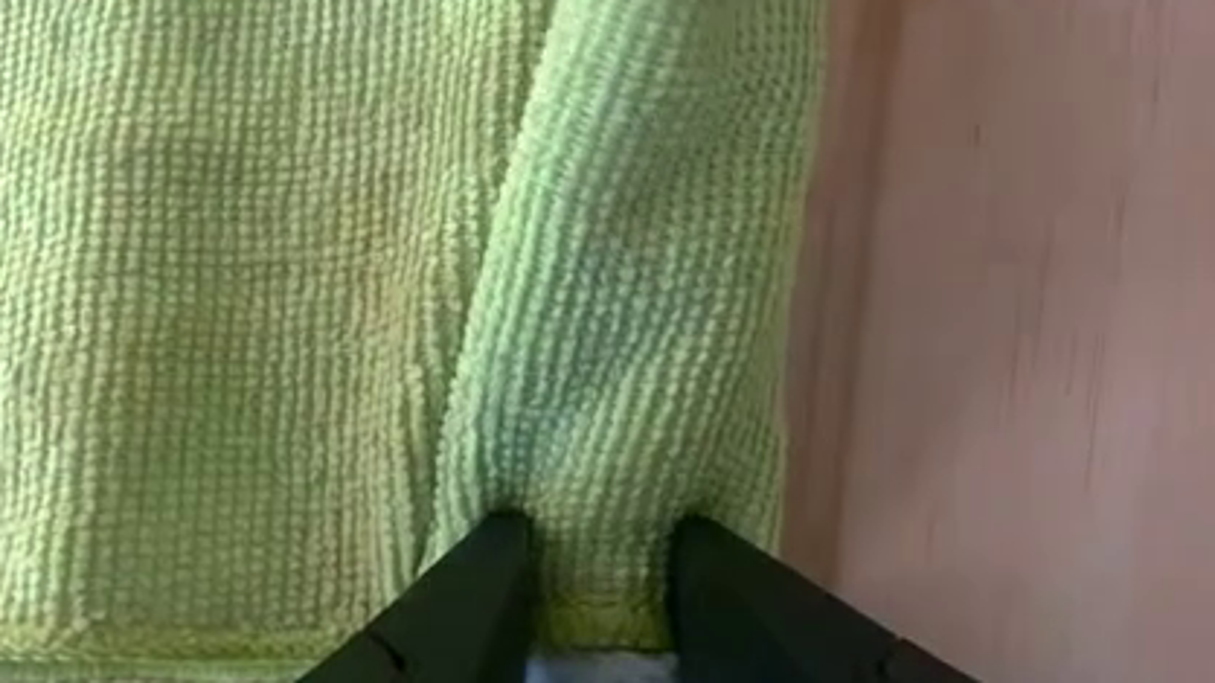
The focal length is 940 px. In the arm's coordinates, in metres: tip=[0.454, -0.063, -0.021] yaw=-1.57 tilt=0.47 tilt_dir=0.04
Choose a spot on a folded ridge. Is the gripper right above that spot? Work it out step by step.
Folded ridge: pixel (617, 466)
Where the gripper would land: (618, 565)
Offset right in the image ≈ 0.000 m
Offset up in the image ≈ 0.011 m
Image right, in the arm's axes = (cos(yaw), sin(yaw)) = (cos(-1.57), sin(-1.57)) = (0.001, -1.000)
Image up, in the arm's axes = (-sin(yaw), cos(yaw)) = (1.000, 0.001)
Move = offset right · image right + offset up · image up = 0.000 · (0.001, -1.000) + 0.011 · (1.000, 0.001) = (0.011, 0.000) m
Target = tip + move = (0.454, -0.063) + (0.011, 0.000) = (0.465, -0.063) m
Length of the move = √(0.011² + 0.000²) = 0.011 m
Lined up (within 0.02 m)? 0.011 < 0.02, so yes
